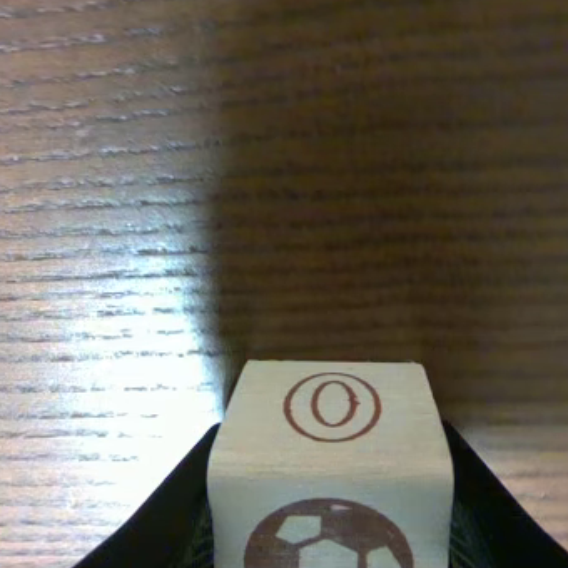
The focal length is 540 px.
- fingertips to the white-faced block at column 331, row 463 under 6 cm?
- yes
